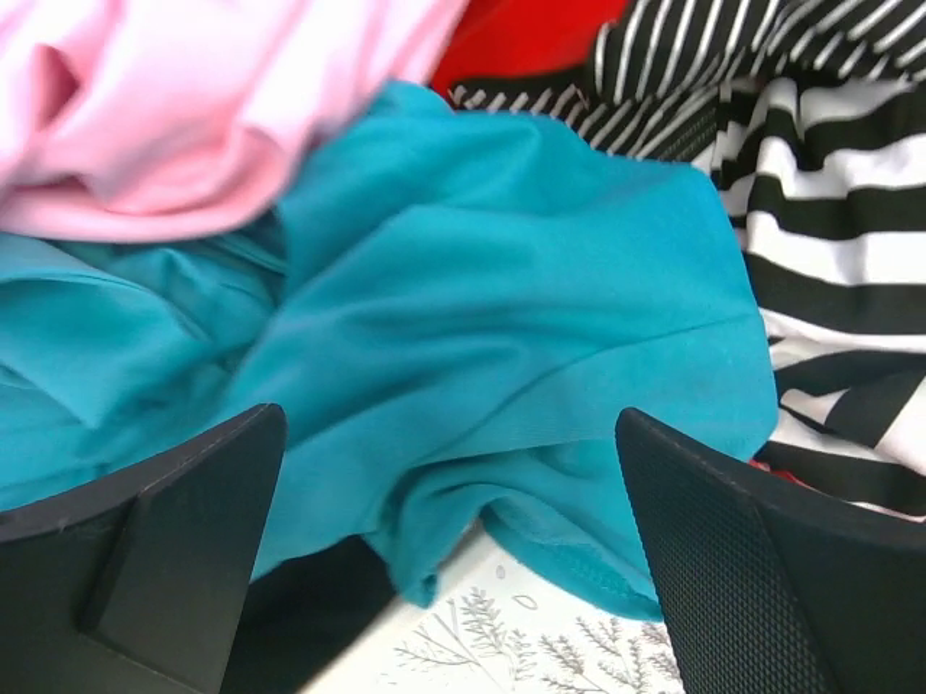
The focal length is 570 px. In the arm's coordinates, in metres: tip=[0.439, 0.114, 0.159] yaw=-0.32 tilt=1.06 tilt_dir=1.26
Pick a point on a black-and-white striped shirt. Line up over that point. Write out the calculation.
Black-and-white striped shirt: at (792, 97)
Going straight down, the gripper lands at: (448, 426)
Error right in the picture ≈ 0.150 m
Error up in the picture ≈ 0.149 m
Picture right, in the arm's axes = (cos(yaw), sin(yaw)) = (cos(-0.32), sin(-0.32)) = (0.949, -0.315)
Picture up, in the arm's axes = (-sin(yaw), cos(yaw)) = (0.315, 0.949)
Move = error right × picture right + error up × picture up = 0.150 × (0.949, -0.315) + 0.149 × (0.315, 0.949) = (0.189, 0.094) m
Target = tip + move = (0.439, 0.114) + (0.189, 0.094) = (0.628, 0.208) m
Distance to move = √(0.189² + 0.094²) = 0.211 m
Lined up before the move (within 0.02 m)? 0.211 ≥ 0.02, so no
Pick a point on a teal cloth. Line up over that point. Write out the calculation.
Teal cloth: at (465, 288)
Going straight down, the gripper lands at: (448, 426)
Error right in the picture ≈ 0.005 m
Error up in the picture ≈ 0.043 m
Picture right, in the arm's axes = (cos(yaw), sin(yaw)) = (cos(-0.32), sin(-0.32)) = (0.949, -0.315)
Picture up, in the arm's axes = (-sin(yaw), cos(yaw)) = (0.315, 0.949)
Move = error right × picture right + error up × picture up = 0.005 × (0.949, -0.315) + 0.043 × (0.315, 0.949) = (0.018, 0.039) m
Target = tip + move = (0.439, 0.114) + (0.018, 0.039) = (0.457, 0.153) m
Distance to move = √(0.018² + 0.039²) = 0.043 m
Lined up before the move (within 0.02 m)? 0.043 ≥ 0.02, so no
